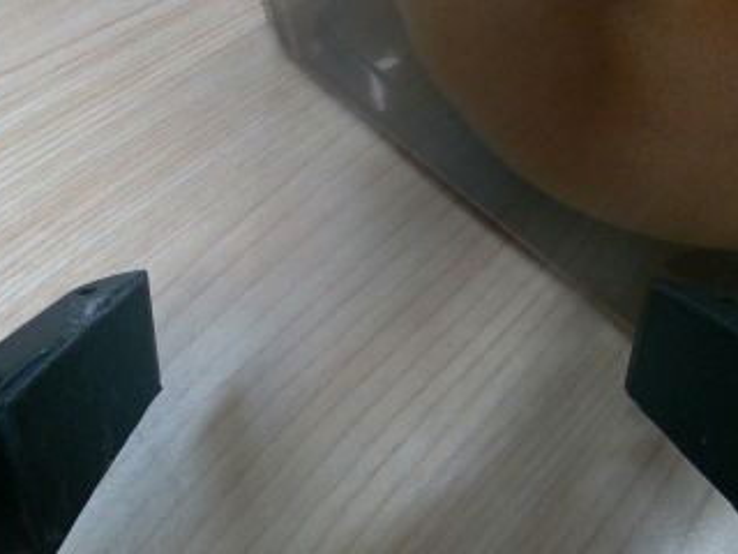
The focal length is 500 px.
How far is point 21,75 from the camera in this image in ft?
0.50

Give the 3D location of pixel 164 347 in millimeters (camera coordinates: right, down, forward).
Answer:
(-48, 17, 116)

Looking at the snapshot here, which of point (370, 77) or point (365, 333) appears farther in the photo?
point (370, 77)

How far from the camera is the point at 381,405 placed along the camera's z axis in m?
0.11

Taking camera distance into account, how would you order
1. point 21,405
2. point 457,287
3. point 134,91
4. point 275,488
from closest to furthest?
point 21,405 < point 275,488 < point 457,287 < point 134,91

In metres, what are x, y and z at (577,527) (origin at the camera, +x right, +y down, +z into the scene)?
(0.042, 0.051, 0.103)

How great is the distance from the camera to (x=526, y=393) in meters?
0.11

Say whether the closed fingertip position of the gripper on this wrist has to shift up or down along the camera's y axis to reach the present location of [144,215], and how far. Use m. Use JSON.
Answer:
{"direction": "up", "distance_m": 0.024}

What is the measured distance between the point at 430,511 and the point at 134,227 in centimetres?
10.0

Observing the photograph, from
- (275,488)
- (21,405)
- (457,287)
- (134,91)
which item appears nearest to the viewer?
(21,405)

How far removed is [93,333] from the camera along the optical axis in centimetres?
7.0

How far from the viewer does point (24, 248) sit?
12.6 cm

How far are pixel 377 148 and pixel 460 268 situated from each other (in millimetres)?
43

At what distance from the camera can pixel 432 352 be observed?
0.12m

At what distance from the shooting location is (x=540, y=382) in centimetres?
11.6

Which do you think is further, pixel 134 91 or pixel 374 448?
pixel 134 91

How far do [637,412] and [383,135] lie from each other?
0.10 metres

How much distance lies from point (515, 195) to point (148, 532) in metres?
0.12

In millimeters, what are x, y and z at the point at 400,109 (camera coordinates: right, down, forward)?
(9, -49, 148)

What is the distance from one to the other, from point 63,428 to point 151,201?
82mm

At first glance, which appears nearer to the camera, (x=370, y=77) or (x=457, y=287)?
(x=457, y=287)

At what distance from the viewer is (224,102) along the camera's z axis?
5.84 inches

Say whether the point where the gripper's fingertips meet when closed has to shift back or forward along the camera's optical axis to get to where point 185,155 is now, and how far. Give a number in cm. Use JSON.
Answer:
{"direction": "forward", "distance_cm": 2.6}

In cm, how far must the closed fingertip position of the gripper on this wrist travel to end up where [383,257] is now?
1.9

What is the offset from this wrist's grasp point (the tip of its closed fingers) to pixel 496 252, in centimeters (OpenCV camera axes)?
(2.8, -1.4, 1.6)

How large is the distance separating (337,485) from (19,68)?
0.16 m

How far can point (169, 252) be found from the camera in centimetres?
12.7
